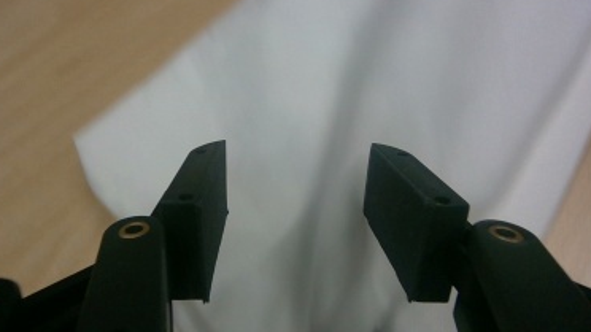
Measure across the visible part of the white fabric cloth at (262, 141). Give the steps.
Actual size: about 22.5 cm
Edges: (77, 141), (585, 141)
Size in the image = 585 - 77 = 508 px
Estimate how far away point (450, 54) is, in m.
0.168
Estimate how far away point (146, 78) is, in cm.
19.8
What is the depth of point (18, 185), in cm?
17.1
